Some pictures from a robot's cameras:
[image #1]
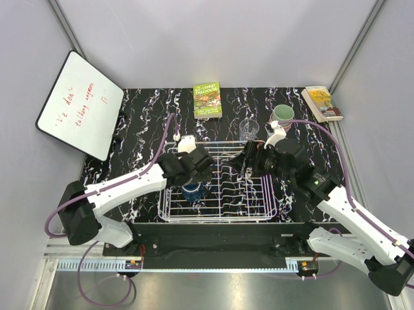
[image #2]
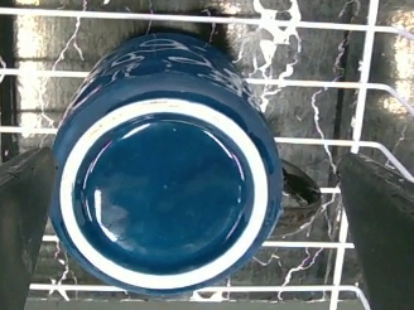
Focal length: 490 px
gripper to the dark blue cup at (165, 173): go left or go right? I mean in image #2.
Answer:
I'd say left.
